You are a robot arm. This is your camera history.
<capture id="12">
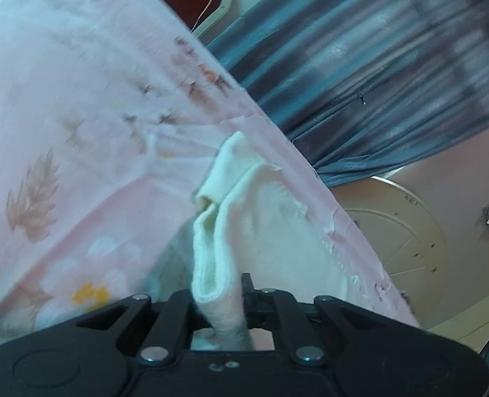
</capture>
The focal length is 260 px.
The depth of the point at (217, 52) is 1415 mm.
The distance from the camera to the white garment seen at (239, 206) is 199 mm.
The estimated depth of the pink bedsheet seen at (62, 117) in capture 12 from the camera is 132 mm.
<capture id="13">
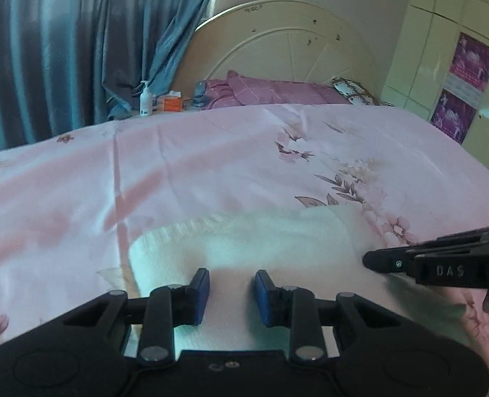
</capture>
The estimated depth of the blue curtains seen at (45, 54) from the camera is 842 mm.
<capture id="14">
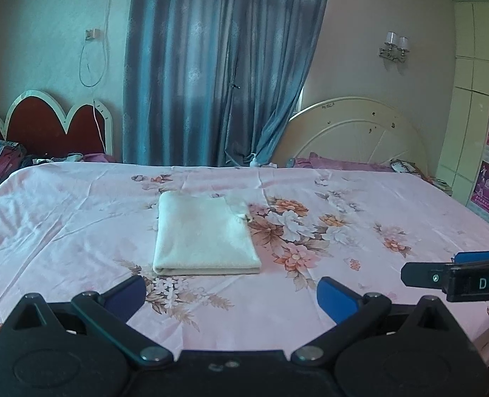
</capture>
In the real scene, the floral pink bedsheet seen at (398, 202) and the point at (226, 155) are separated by 1381 mm, point to point.
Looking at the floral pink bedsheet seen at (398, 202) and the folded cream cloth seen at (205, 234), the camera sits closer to the folded cream cloth.
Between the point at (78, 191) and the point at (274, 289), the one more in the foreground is the point at (274, 289).
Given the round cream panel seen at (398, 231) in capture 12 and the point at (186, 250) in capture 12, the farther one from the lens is the round cream panel seen at (398, 231) in capture 12.
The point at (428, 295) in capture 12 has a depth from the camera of 1887 mm.
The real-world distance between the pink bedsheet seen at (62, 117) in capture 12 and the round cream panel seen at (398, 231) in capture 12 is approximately 2020 mm.
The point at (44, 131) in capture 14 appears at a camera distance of 1626 mm.
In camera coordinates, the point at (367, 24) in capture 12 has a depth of 1161 mm.
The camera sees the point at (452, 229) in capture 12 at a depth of 1593 mm.
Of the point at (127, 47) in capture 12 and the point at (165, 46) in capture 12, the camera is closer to the point at (127, 47) in capture 12.
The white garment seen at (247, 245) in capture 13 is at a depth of 180 mm.
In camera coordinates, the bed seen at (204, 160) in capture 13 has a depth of 291 mm.
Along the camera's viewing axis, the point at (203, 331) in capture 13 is 131 mm out.
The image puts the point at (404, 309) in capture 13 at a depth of 169 mm.
